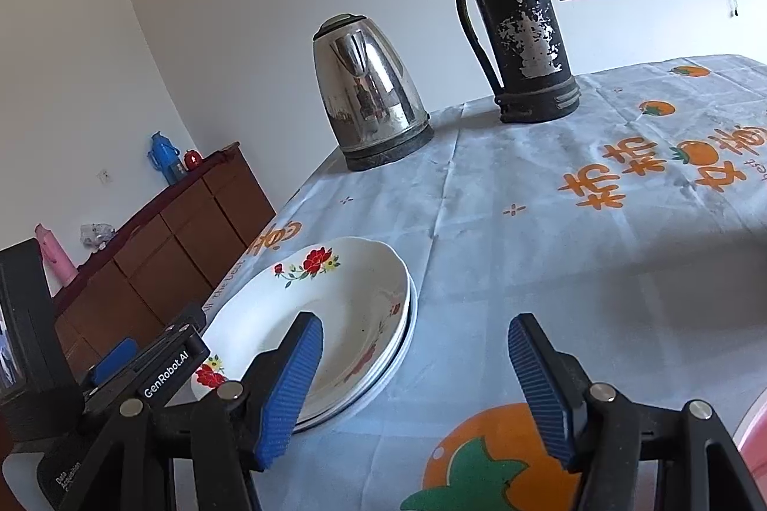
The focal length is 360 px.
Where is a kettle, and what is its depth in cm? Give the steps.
Location: (369, 97)
Opposite edges: (323, 104), (407, 72)
Size in pixels = √((407 - 323)² + (104 - 72)²) = 90 px
Real size ≈ 14.5 cm
Depth = focal length · real size / size in pixels = 360 · 14.5 / 90 = 58.0 cm
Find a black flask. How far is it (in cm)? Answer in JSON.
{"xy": [519, 21], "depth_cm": 41.4}
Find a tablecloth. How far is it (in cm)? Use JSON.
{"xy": [527, 244], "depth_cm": 27.6}
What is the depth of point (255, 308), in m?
0.284
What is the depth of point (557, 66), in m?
0.445
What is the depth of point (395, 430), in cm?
18.1
